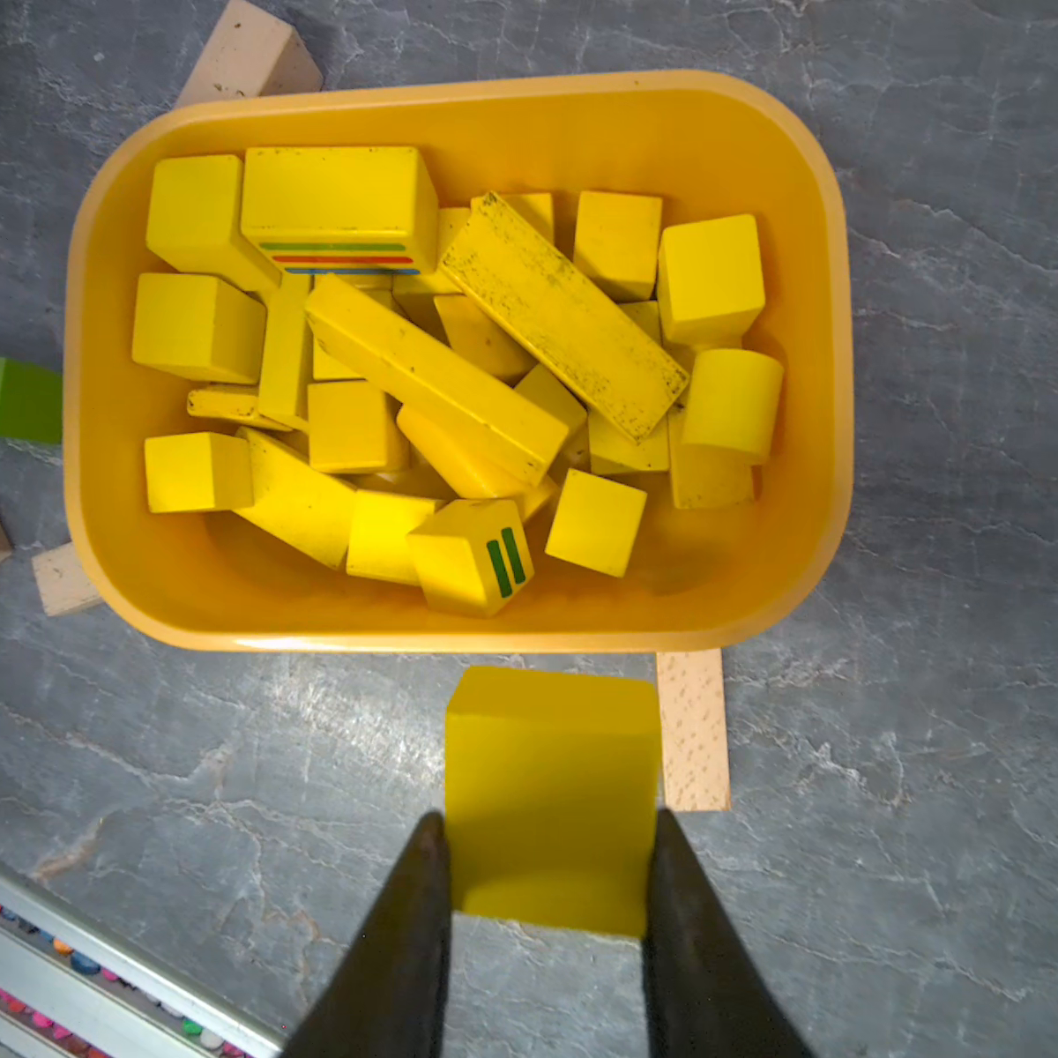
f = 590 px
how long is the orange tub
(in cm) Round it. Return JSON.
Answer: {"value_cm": 25}
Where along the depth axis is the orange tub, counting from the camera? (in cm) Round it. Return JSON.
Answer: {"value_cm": 20}
